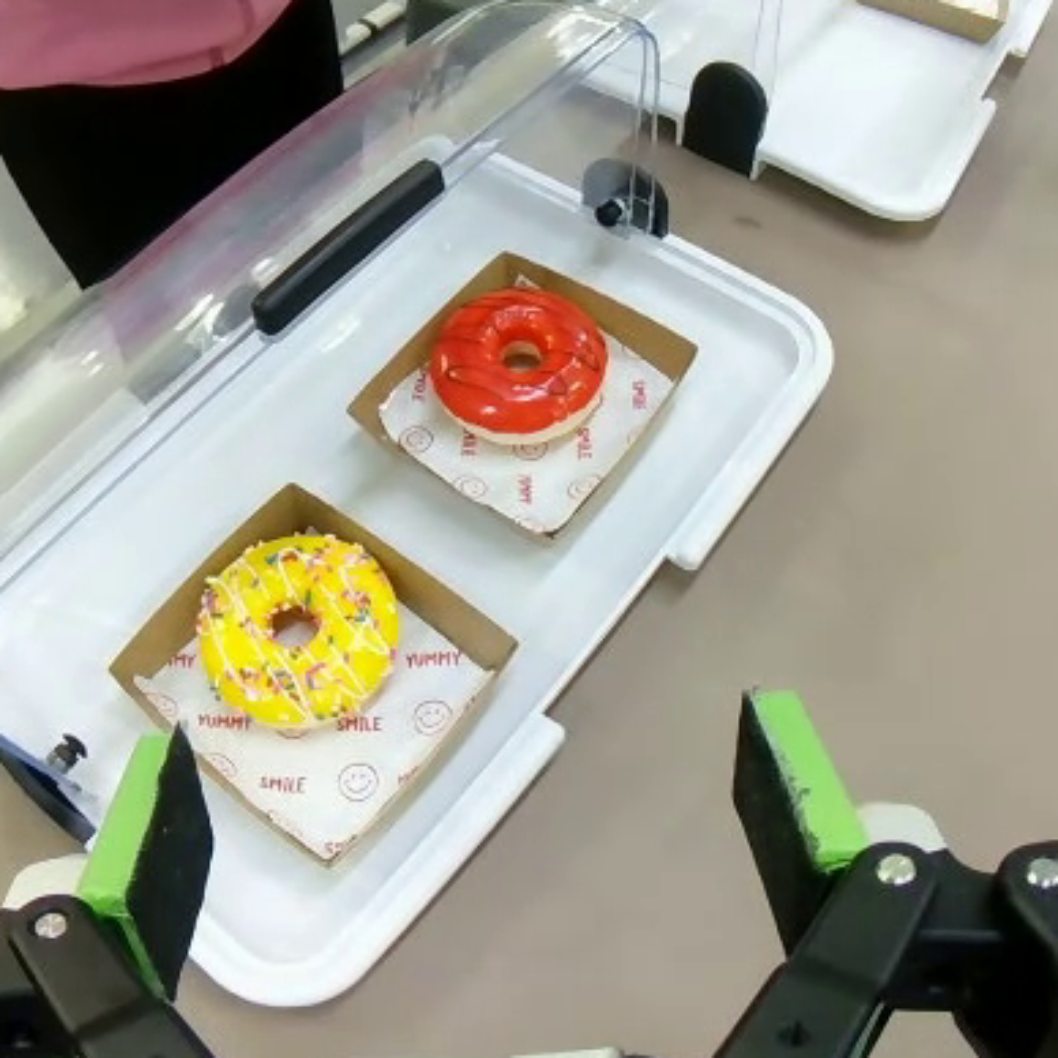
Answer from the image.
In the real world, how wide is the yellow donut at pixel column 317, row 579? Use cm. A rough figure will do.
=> Approx. 9 centimeters
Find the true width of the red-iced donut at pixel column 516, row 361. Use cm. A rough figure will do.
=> Approx. 9 centimeters
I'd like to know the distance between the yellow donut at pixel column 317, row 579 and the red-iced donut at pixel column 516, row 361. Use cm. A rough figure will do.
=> Approx. 16 centimeters
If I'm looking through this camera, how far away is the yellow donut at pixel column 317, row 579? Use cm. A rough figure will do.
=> Approx. 44 centimeters
